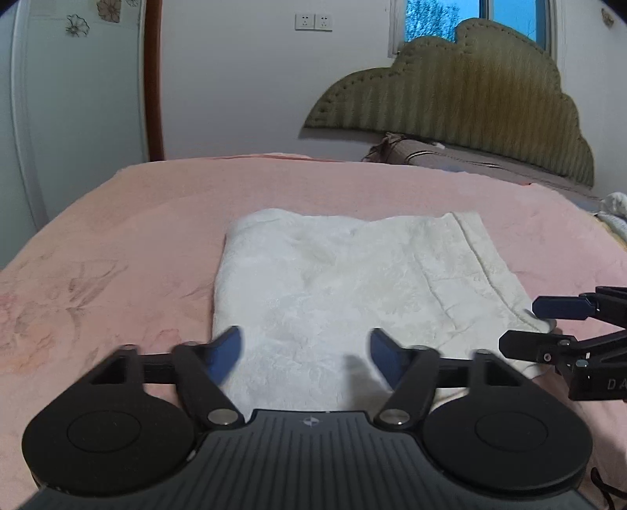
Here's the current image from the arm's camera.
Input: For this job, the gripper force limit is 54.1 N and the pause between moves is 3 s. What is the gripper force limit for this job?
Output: The gripper force limit is 54.1 N.
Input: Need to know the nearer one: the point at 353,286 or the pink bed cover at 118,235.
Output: point at 353,286
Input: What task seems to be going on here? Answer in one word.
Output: Folding
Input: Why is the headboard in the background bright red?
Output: The headboard is not bright red; it is olive green.
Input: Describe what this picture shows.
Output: A black gripper with blue-tipped fingers is in front of a white cloth lying on a pink-covered surface, with a scalloped olive headboard and a window behind.
